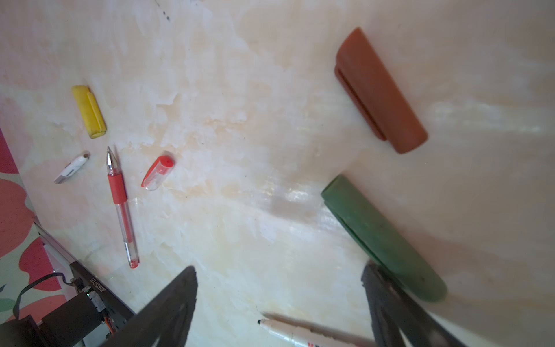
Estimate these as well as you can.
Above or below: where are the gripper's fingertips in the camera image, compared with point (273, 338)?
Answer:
above
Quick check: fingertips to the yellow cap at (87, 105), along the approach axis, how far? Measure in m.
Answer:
0.112
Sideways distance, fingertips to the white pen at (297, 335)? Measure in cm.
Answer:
right: 1.2
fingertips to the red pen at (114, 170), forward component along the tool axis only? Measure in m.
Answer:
0.099
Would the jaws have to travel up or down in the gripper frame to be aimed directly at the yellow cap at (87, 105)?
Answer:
up
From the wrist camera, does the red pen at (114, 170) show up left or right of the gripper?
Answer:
left
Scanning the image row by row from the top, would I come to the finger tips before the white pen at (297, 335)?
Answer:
yes
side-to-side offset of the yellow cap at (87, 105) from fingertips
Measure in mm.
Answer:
left: 171
